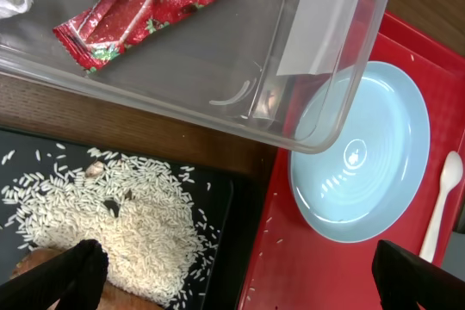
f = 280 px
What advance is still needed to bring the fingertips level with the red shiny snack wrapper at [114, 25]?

128 mm.

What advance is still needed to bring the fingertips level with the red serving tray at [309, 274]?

146 mm.

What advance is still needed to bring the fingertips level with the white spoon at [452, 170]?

248 mm.

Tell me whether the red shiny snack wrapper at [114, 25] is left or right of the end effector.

Left.

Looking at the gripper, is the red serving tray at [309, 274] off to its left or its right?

Right.

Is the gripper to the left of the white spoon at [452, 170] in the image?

Yes.

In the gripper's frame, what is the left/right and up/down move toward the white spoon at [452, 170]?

Right 279 mm, down 105 mm.

